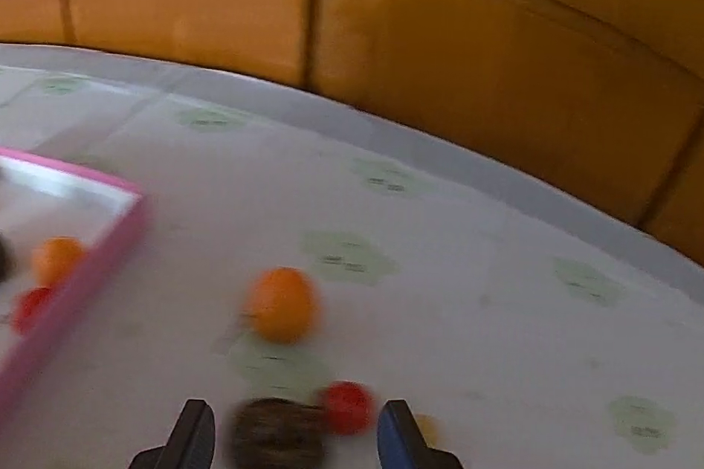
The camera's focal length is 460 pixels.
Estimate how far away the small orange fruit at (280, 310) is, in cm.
24.5
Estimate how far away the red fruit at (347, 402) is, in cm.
23.4
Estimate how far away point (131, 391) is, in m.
0.23
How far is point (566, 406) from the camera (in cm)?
24.5
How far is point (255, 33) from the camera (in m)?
0.44
